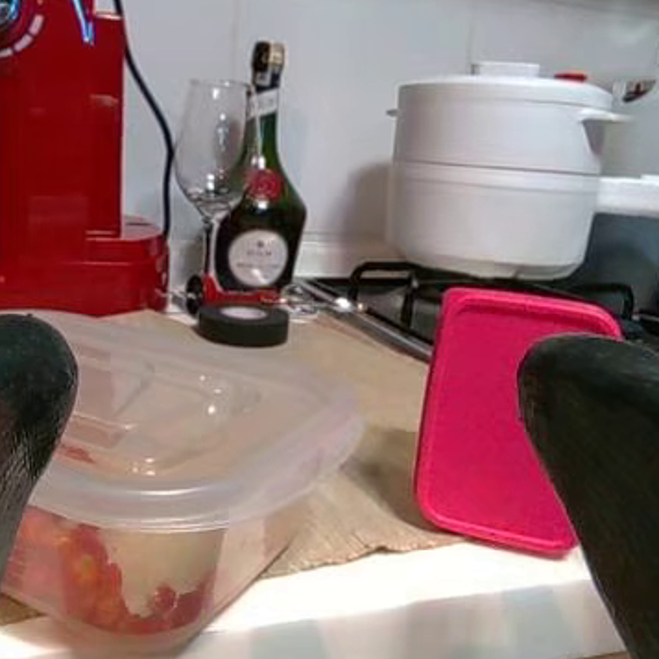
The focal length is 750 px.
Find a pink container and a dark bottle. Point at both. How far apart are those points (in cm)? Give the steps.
Pink container: pixel (480, 486), depth ≈ 29.5 cm
Dark bottle: pixel (259, 237), depth ≈ 72.5 cm
Difference across the image ≈ 14.6 cm
Depth difference = 72.5 − 29.5 = 43.0 cm
Straight-line distance = √(difference across the image² + depth difference²) = √(14.6² + 43.0²) = 45.4 cm
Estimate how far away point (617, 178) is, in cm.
76.7
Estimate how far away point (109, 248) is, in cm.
59.0
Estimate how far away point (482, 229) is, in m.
0.672
